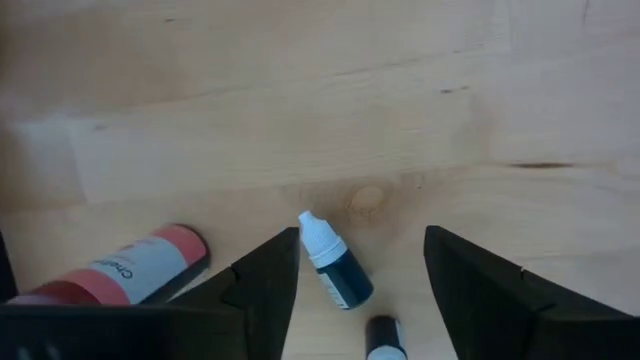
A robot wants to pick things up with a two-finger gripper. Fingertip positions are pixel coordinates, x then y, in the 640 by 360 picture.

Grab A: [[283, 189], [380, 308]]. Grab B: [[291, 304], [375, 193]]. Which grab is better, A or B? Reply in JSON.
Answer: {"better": "B", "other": "blocked"}

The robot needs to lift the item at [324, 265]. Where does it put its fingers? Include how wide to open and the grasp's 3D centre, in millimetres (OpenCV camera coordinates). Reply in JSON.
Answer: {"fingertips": [[299, 269], [368, 230]], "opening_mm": 40, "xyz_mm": [5, 33, 158]}

